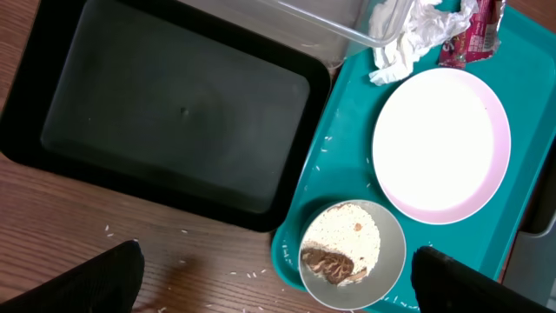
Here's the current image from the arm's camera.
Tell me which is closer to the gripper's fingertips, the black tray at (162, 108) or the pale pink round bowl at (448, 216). black tray
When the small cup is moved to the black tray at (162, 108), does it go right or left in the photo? left
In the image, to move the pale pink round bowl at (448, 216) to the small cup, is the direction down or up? down
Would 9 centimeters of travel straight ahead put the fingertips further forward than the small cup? No.
